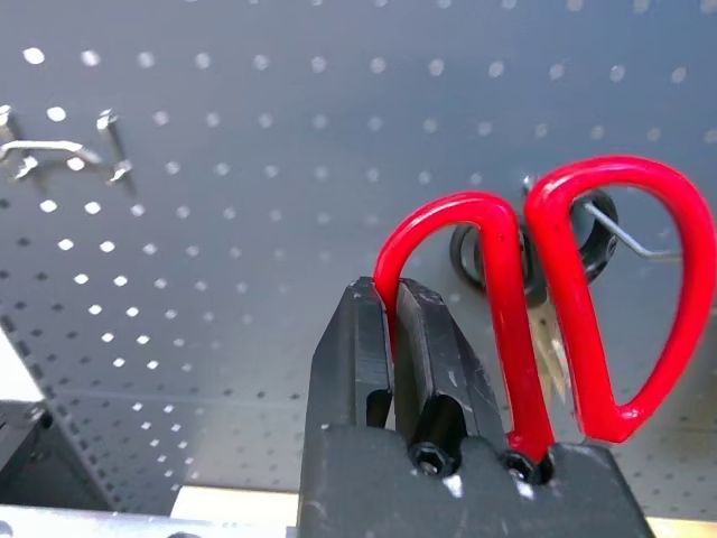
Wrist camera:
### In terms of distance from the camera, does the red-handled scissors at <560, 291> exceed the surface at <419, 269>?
No.

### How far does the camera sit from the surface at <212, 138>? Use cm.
I'd say 20.3 cm.

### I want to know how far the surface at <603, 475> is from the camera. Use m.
It's 0.063 m away.

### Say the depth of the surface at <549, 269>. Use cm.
Maybe 10.6 cm.

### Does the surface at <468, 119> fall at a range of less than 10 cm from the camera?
No.

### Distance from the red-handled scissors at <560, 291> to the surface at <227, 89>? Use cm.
~15.7 cm

